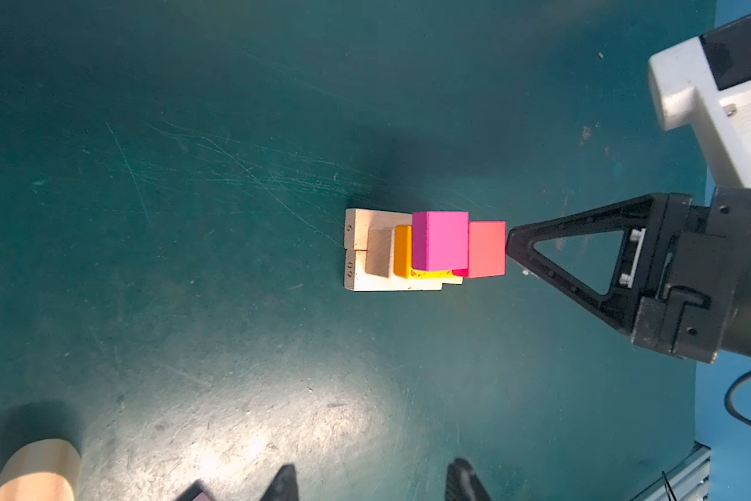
hmm, the magenta cube @ x=438, y=240... left of my hand or right?
A. right B. left
=> A
Question for the scene: gripper goes 6 centimetres ahead in its facing direction — is the red cube @ x=486, y=250 still beyond it?
A. Yes B. No
=> A
Please tell me the depth of the magenta cube @ x=438, y=240 as seen from the camera.
A. 10.9 centimetres B. 21.0 centimetres
=> B
left or right to line up w/ the red cube @ x=486, y=250?
A. left B. right
=> B
